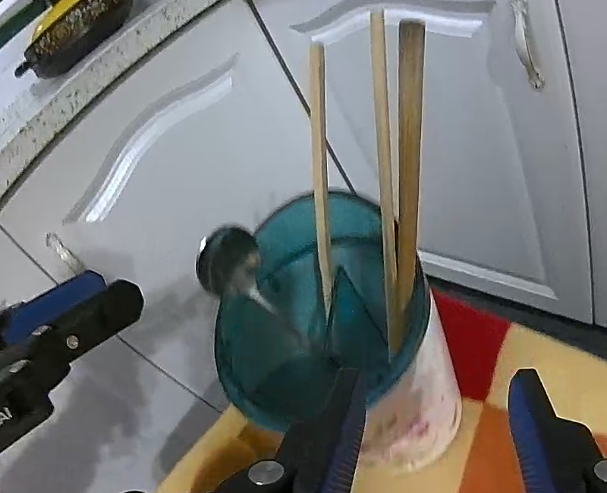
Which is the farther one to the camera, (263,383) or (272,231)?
(272,231)

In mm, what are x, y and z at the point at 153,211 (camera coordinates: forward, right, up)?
(640, -215, 49)

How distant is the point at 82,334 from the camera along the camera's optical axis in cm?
16.7

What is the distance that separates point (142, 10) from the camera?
889 mm

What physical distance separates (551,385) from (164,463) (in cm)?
67.8

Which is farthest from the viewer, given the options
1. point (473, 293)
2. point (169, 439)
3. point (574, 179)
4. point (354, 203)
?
point (473, 293)

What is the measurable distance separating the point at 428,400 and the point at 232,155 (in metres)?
0.560

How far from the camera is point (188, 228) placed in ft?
2.239

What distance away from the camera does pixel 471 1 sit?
1.352 ft

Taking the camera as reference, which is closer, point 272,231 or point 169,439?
point 272,231

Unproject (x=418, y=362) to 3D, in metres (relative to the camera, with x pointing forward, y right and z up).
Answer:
(0.195, 0.049, -0.051)

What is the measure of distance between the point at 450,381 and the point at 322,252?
3.94 inches

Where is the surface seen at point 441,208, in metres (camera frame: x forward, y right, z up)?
(0.742, 0.226, 0.063)

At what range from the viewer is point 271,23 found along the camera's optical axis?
2.147ft

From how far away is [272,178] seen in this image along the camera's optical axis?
0.762 m

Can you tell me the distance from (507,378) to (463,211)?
0.474 metres

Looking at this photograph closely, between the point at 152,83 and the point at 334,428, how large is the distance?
0.598m

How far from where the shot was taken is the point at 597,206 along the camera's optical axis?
0.498 m

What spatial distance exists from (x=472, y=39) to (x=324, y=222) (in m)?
0.332

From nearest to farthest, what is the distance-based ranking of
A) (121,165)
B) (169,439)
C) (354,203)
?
1. (354,203)
2. (121,165)
3. (169,439)

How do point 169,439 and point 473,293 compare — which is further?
point 473,293

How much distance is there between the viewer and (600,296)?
623mm

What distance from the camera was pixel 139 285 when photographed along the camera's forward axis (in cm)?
64.7
